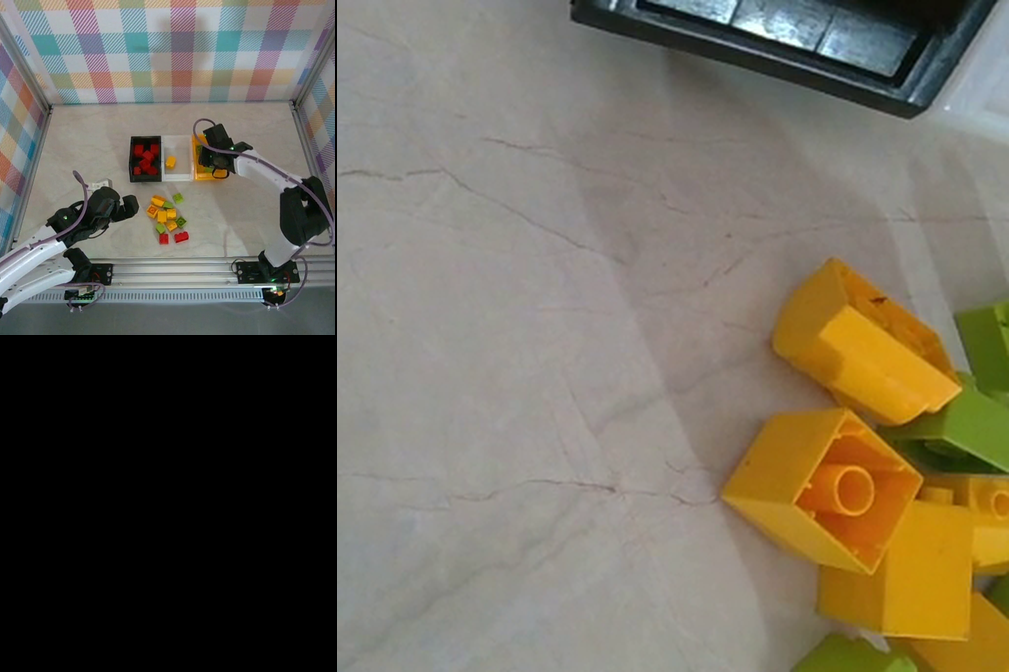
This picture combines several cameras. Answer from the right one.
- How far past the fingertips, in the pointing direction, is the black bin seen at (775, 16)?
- That'd be 6.7 inches.
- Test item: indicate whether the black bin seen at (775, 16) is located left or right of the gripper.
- Pretty sure it's right.
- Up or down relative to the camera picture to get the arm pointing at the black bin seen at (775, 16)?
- Direction: up.
